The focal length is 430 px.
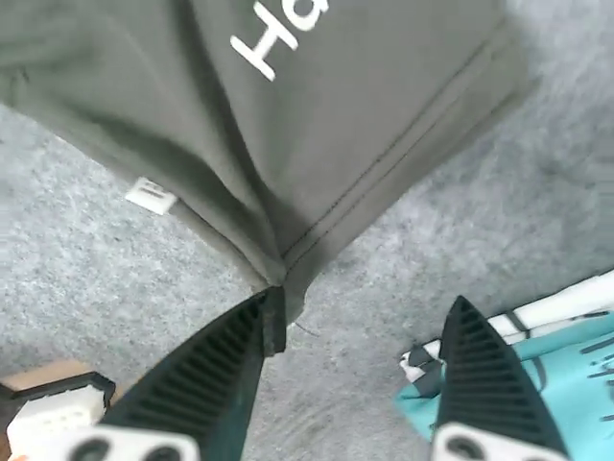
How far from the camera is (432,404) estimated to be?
0.669 feet

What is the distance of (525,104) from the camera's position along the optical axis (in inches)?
6.78

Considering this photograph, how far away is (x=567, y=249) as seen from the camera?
0.201m

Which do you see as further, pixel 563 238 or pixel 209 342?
pixel 563 238

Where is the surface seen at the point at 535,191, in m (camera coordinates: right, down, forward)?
(0.095, -0.017, 0.189)

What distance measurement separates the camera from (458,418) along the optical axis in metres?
0.082

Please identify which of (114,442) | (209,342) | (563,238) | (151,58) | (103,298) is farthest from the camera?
(103,298)

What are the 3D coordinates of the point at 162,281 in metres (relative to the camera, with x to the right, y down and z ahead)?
(-0.079, 0.026, 0.221)

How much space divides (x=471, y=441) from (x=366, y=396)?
18.8 cm

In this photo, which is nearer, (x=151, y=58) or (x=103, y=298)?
(x=151, y=58)

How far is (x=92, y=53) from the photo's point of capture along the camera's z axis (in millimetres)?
171

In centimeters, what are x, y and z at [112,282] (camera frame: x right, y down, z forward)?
(-10.5, 2.7, 22.3)

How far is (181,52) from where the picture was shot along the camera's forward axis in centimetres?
16.7

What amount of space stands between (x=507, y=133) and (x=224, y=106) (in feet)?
0.381

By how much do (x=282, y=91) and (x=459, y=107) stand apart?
7.1 centimetres

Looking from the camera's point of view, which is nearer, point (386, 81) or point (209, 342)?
point (209, 342)

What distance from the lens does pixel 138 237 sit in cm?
20.9

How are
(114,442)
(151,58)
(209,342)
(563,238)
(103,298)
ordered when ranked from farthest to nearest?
(103,298) → (563,238) → (151,58) → (209,342) → (114,442)

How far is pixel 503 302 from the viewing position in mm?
217

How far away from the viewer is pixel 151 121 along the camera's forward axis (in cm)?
18.1

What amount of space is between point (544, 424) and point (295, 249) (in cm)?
12.6

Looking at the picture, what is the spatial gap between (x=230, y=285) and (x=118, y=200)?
67 mm

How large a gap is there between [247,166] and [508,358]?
124mm
